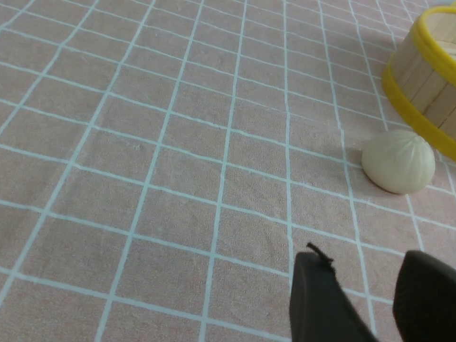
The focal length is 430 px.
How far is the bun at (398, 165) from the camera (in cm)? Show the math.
Real size ≈ 4.8 cm
Edge pixels: (398, 129), (398, 194)
Size in pixels = 194 - 129 = 65 px
Depth = focal length * real size / size in pixels = 430 * 4.8 / 65 = 31.8 cm
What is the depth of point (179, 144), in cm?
30.9
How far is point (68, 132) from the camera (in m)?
0.284
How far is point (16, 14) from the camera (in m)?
0.363
